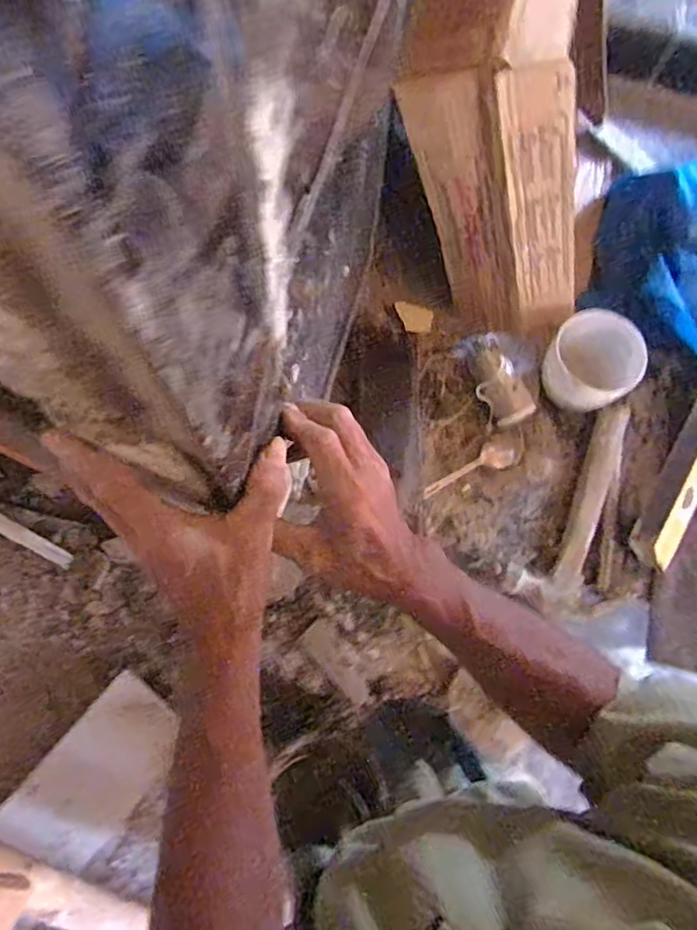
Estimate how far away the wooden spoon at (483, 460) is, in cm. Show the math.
Opposite edges: (423, 490), (517, 453)
Real span across the line of sight ≈ 11.4 cm
Span in the image = sqrt((517 - 423)^2 + (490 - 453)^2) = 101 px
Focal length ≈ 580 px
Depth = focal length * real span / span in the image = 580 * 11.4 / 101 = 65.5 cm
